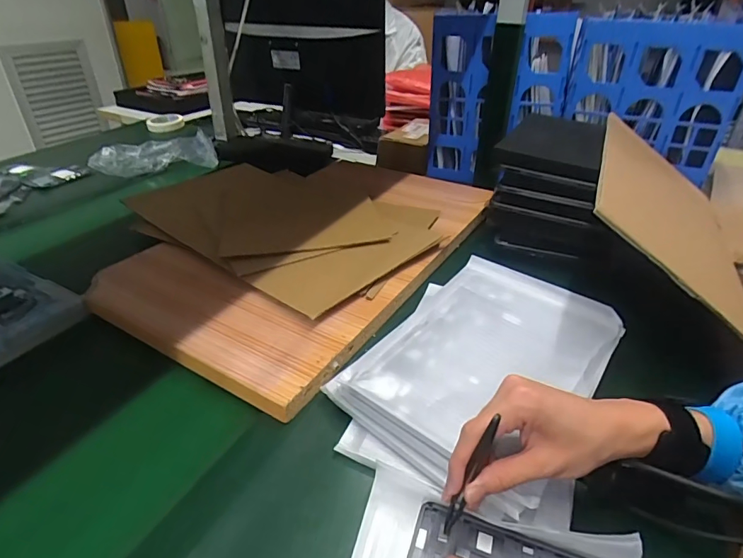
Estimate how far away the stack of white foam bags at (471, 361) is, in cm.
48.0
